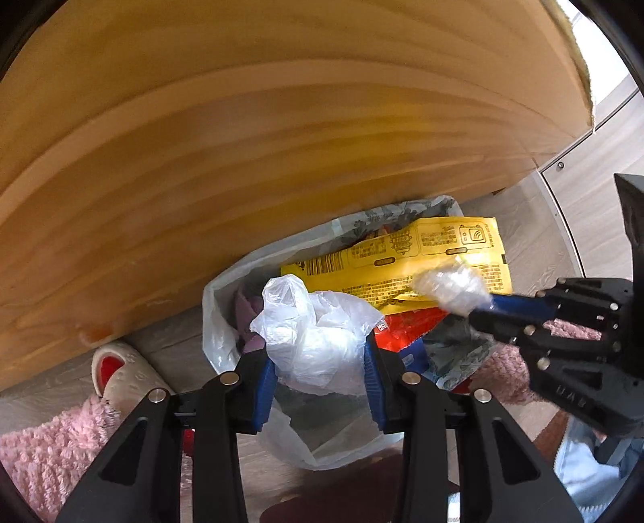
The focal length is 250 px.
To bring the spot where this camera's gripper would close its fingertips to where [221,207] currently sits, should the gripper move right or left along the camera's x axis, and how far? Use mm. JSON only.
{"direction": "left", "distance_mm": 49}

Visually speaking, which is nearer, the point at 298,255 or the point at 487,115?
the point at 487,115

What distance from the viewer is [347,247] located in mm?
228

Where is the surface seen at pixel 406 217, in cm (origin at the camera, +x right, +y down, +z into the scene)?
(8.7, -5.3, 23.1)

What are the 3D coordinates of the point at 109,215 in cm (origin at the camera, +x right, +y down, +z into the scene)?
(-8.7, -2.3, 7.4)

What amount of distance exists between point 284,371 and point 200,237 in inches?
3.68

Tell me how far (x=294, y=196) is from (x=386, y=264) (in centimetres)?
10.5

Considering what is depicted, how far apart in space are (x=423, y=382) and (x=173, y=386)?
0.365m

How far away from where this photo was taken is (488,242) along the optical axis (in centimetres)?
19.2

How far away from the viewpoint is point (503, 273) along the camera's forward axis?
0.179 m

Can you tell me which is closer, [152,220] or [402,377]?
[402,377]

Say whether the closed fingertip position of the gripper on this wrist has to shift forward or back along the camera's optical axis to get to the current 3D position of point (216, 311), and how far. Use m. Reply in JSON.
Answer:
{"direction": "forward", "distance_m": 0.040}

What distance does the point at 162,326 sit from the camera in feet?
1.018

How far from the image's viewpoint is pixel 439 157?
0.165 m

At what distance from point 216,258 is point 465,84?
0.200 meters

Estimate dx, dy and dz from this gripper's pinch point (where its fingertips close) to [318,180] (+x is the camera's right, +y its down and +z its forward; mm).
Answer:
(0, -87, 5)

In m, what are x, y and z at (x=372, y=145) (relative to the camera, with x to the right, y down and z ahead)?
(0.029, -0.068, 0.121)

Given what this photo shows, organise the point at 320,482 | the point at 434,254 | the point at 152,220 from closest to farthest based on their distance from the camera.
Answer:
the point at 152,220 → the point at 434,254 → the point at 320,482

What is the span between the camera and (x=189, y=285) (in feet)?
0.655

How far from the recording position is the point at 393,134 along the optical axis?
0.117 meters

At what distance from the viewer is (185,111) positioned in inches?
2.23

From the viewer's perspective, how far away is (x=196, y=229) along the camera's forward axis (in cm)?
12.4

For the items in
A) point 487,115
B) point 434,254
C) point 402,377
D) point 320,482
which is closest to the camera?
point 402,377

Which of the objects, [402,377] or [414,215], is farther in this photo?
[414,215]

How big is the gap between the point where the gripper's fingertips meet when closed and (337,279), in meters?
0.094

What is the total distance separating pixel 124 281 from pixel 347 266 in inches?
7.07

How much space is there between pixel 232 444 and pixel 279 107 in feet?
0.346
